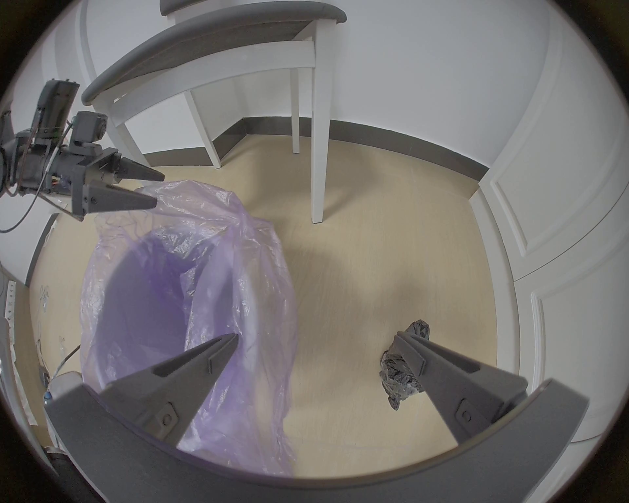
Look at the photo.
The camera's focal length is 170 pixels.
**Question:** Looking at this photo, what's the depth of the spot at (x=377, y=259)? [mm] Number only.
**Answer:** 408

**Question:** Say the depth of the spot at (x=357, y=209). [mm] Number only.
**Answer:** 484

**Question:** How far is the spot at (x=447, y=244) away from the spot at (x=461, y=178)? [mm] Number only.
**Answer:** 471

**Question:** I need to know if the spot at (x=330, y=229) is closer than 1000 millimeters to the camera.
**Answer:** Yes.

**Question:** Given 600 millimeters, is the spot at (x=319, y=334) nearer the camera than that?
**Answer:** Yes.

**Question:** What distance separates the spot at (x=168, y=168) from the camera? [mm] Number only.
**Answer:** 634

**Question:** Does the camera see the spot at (x=447, y=244) at a greater distance than the spot at (x=461, y=178)?
**Answer:** No.

